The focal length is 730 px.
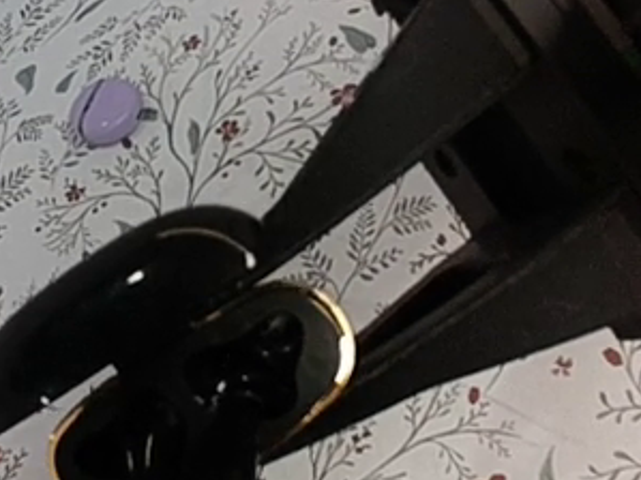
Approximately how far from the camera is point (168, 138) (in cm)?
45.5

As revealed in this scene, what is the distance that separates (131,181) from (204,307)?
351 millimetres

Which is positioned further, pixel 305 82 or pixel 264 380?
pixel 305 82

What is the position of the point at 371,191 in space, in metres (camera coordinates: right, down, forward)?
(0.008, -0.008, 0.118)

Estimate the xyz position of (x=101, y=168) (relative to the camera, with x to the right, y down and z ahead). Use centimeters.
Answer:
(-14.0, -4.5, 45.2)

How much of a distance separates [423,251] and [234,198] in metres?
0.115

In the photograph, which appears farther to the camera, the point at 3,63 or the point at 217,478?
the point at 3,63

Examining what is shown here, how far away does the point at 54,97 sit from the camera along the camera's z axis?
49.5 cm

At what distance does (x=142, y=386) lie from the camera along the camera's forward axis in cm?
10.8

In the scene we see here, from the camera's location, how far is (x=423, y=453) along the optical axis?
33.1cm

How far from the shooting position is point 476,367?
11.9 centimetres

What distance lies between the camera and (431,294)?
0.158 metres

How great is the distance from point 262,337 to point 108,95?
1.346 ft

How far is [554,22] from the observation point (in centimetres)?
11.5

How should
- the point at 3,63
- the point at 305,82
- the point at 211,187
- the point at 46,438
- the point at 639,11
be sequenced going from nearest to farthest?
the point at 639,11
the point at 46,438
the point at 211,187
the point at 305,82
the point at 3,63

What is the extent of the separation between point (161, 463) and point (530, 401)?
26.2cm

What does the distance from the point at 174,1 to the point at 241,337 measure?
47.0 centimetres

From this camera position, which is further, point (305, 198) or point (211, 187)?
point (211, 187)

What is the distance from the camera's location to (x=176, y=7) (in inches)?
20.55

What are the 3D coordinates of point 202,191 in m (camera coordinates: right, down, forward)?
(-0.070, -0.028, 0.429)

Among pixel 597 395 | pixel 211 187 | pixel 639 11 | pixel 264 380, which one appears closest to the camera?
pixel 639 11

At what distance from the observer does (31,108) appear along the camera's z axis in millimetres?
495

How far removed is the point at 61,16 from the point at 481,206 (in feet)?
1.588
